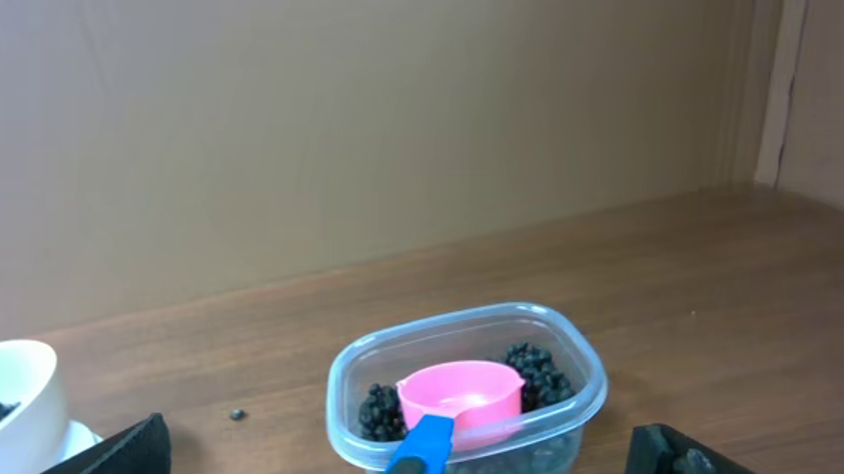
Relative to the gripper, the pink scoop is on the right.
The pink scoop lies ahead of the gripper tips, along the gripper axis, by 0.182 m.
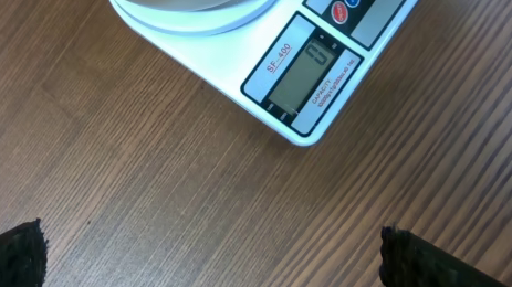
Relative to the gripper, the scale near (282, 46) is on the right.
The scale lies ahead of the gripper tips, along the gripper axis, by 0.166 m.
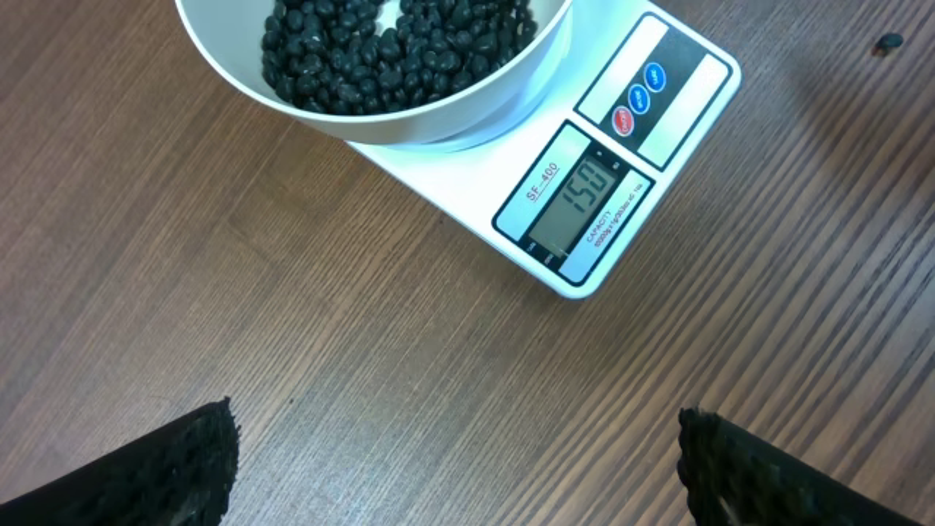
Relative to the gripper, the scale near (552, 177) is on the right.
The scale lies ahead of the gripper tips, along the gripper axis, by 0.164 m.
